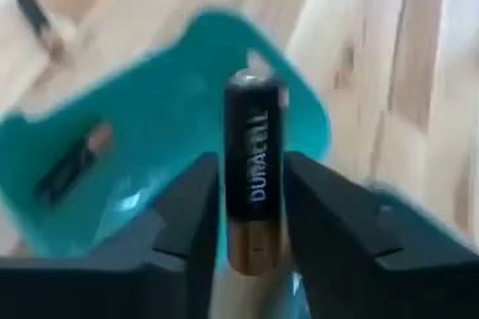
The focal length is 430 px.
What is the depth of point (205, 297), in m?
0.08
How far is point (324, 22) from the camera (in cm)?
35.4
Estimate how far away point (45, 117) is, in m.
0.20
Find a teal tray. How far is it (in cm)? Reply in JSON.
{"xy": [158, 100], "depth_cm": 26.1}
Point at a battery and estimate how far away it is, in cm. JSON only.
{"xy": [255, 99], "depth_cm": 9.6}
